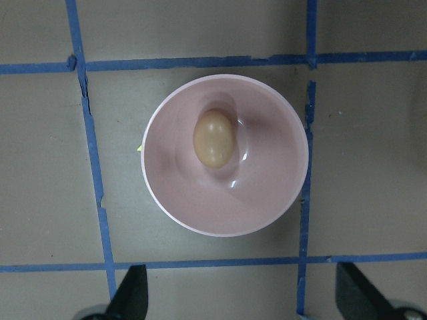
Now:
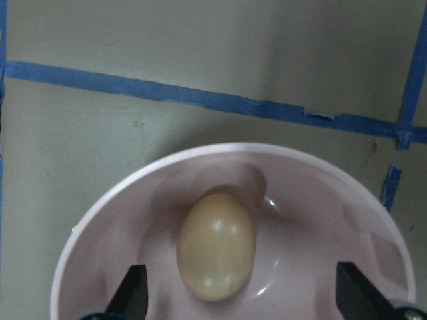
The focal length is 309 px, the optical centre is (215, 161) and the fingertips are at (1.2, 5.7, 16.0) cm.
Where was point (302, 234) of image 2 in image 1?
[261, 127]
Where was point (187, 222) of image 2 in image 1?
[196, 129]
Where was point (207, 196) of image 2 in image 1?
[204, 114]
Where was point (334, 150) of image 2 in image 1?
[272, 77]
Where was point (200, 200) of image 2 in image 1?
[201, 118]
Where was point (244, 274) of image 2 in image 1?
[230, 150]
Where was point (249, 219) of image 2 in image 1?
[228, 120]
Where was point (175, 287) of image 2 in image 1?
[197, 169]
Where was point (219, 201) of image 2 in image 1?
[210, 114]
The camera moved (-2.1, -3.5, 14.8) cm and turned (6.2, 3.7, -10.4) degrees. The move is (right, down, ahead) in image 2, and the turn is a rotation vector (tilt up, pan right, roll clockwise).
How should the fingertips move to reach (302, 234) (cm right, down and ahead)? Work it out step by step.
Match in image 1: (261, 127)
Lens distortion: small
Corrected for the turn = (261, 127) rotated by (-6.2, -3.7, 10.4) degrees = (243, 167)
Parallax in y = 167 - 234 = -67 px
Pixels from centre = 167 - 161 = 6 px
Depth = (focal length * move down - pixels from centre * move ahead) / parallax = (309 * (-3.5) - 6 * 14.8) / (-67) = (-1081.5 - 88.8) / (-67) = -1170.3 / (-67) = 17.5 cm
Right of the camera = (x - centre x) * depth / focal length = (302 - 215) * 17.5 / 309 = 4.9 cm
Down from the camera = (y - centre y) * depth / focal length = (234 - 161) * 17.5 / 309 = 4.1 cm
From the fingertips = (right, down, depth) - fingertips = (4.9, 4.1, 17.5) - (1.2, 5.7, 16.0) = (3.7, -1.6, 1.5) cm
Between the fingers? no
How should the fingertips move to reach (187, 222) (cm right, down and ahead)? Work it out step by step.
Match in image 1: (196, 129)
Lens distortion: small
Corrected for the turn = (196, 129) rotated by (-6.2, -3.7, 10.4) degrees = (179, 158)
Parallax in y = 158 - 222 = -64 px
Pixels from centre = 158 - 161 = -3 px
Depth = (focal length * move down - pixels from centre * move ahead) / parallax = (309 * (-3.5) - (-3) * 14.8) / (-64) = (-1081.5 - (-44.4)) / (-64) = -1037.1 / (-64) = 16.2 cm
Right of the camera = (x - centre x) * depth / focal length = (187 - 215) * 16.2 / 309 = -1.5 cm
Down from the camera = (y - centre y) * depth / focal length = (222 - 161) * 16.2 / 309 = 3.2 cm
From the fingertips = (right, down, depth) - fingertips = (-1.5, 3.2, 16.2) - (1.2, 5.7, 16.0) = (-2.7, -2.5, 0.2) cm
Between the fingers? no
